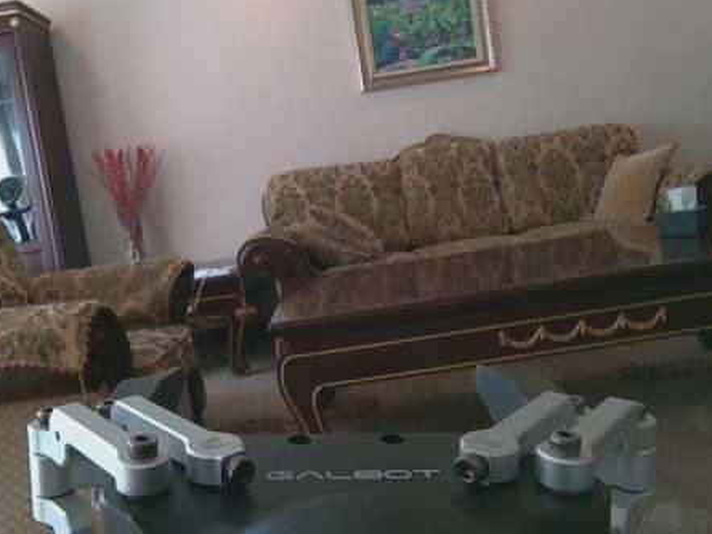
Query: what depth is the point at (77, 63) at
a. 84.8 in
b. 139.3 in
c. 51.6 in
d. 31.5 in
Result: b. 139.3 in
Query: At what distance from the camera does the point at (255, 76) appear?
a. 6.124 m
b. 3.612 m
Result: b. 3.612 m
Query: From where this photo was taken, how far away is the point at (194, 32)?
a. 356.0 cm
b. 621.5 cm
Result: a. 356.0 cm
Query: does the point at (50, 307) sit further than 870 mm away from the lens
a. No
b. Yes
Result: b. Yes
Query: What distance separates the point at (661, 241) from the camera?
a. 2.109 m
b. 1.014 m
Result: a. 2.109 m
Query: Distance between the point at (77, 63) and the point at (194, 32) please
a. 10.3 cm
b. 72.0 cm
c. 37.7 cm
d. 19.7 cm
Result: b. 72.0 cm
